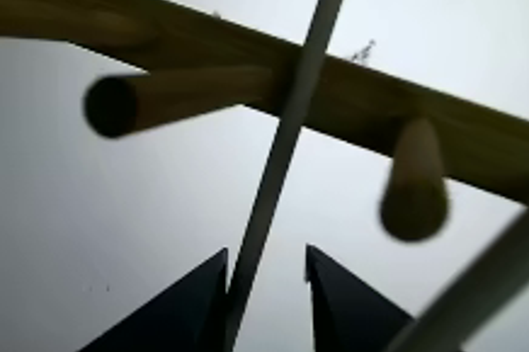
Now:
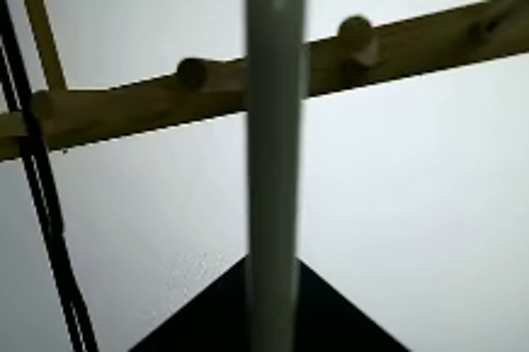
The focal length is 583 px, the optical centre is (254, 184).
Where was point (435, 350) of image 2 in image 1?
out of view
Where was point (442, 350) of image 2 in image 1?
out of view
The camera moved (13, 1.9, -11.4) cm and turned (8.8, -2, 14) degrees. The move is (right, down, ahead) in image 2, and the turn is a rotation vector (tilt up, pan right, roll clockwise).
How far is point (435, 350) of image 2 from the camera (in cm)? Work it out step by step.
In image 1: out of view, so can't triangulate
Depth by eye ≈ 35.3 cm
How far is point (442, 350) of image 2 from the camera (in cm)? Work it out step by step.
In image 1: out of view, so can't triangulate
Depth by eye ≈ 35.3 cm
